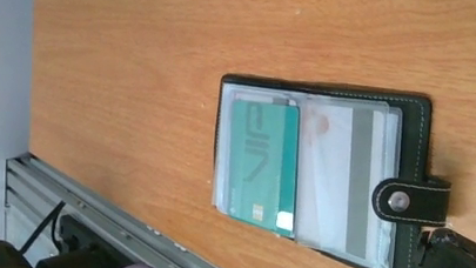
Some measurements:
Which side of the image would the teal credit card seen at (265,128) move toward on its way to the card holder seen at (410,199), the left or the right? Right
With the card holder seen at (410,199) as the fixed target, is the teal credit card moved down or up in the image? Down
